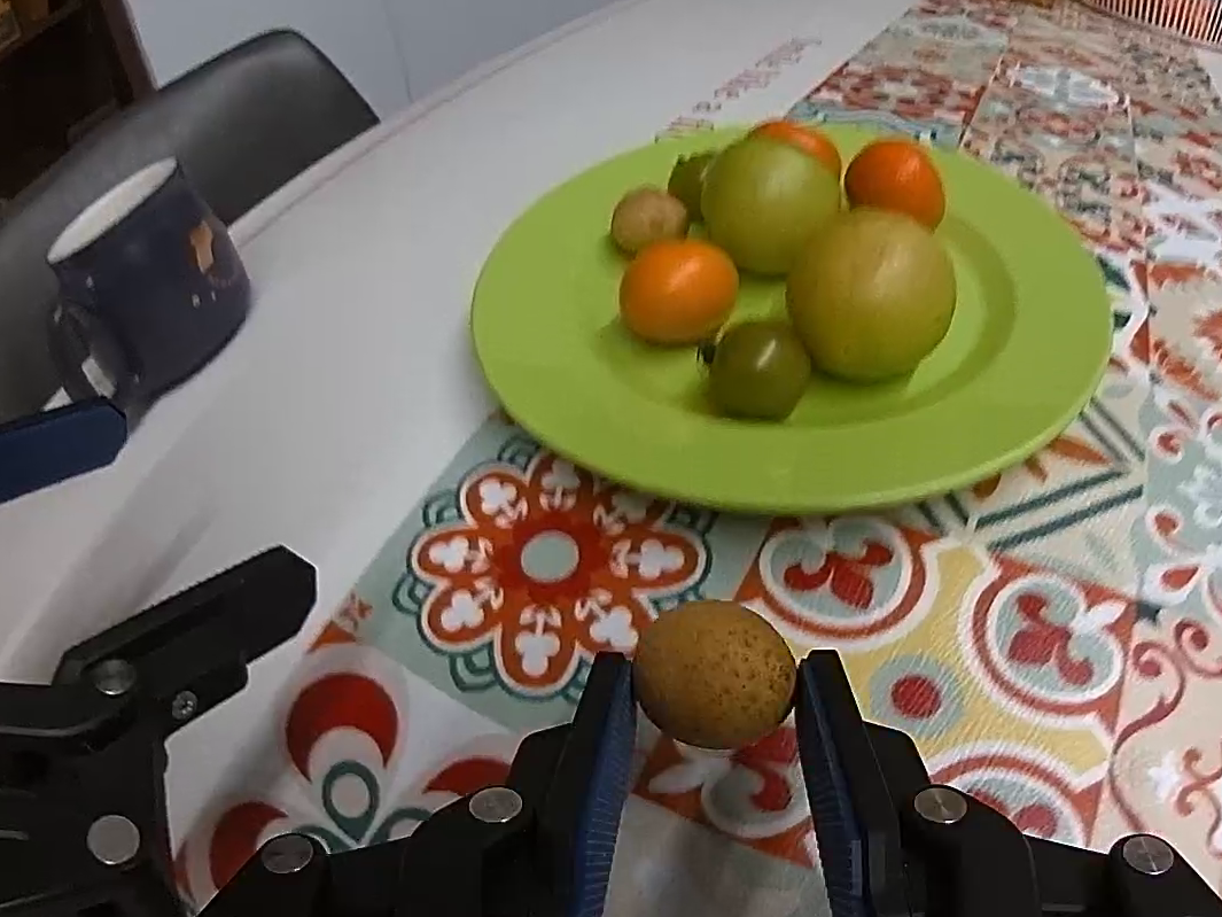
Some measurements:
- Grasp planning: width of the orange fruit located at column 682, row 284?
- 4cm.
- How far is the dark mug located at column 146, row 269 located from the plate located at column 1020, row 362?
- 33cm.
- What is the distance between the camera and the plate located at column 1020, row 362?
- 20cm.
